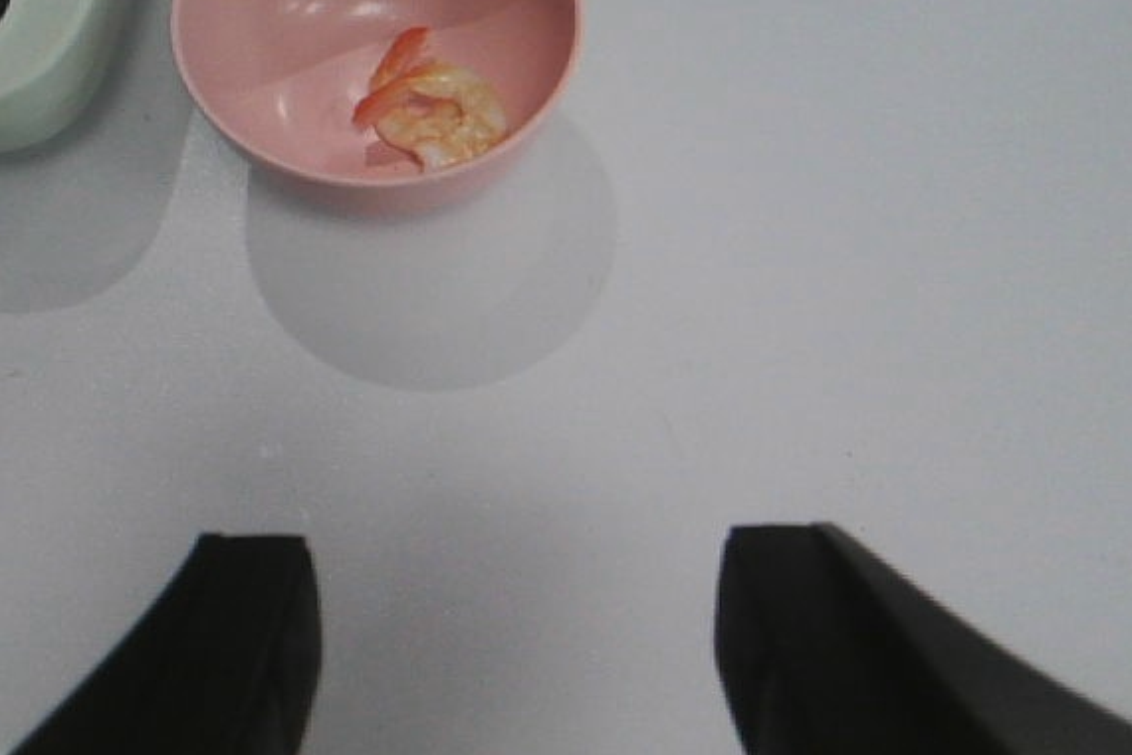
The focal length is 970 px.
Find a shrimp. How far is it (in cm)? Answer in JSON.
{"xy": [433, 109], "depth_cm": 35.3}
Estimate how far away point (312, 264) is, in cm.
35.1
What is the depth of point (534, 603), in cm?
30.8
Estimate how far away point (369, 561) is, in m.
0.311
